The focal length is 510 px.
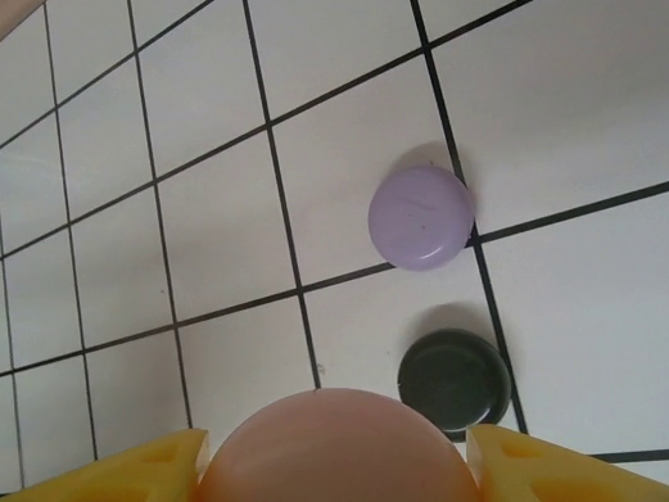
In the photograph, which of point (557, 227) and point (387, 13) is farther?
point (387, 13)

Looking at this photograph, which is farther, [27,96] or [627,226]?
[27,96]

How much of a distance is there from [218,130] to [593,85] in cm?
21.1

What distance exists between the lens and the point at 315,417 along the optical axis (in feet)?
0.268

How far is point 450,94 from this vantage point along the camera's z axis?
0.247 meters

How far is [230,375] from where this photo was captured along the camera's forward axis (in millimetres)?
302

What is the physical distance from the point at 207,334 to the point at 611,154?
0.778ft

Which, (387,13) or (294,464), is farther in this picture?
(387,13)

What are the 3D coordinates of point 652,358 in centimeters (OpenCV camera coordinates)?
(12.5, 4.2, 19.7)

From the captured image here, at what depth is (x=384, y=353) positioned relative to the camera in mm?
253

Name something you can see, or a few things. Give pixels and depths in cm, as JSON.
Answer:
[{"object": "pink case", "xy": [340, 462], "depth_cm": 7.7}]

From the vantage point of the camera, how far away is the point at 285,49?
0.300m

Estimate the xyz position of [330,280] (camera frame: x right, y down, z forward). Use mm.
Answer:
(-2, 16, 272)

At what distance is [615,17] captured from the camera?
0.214 meters

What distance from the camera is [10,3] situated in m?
0.458

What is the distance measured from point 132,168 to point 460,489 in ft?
1.112

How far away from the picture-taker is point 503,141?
233mm

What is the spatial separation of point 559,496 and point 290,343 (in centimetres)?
22.1
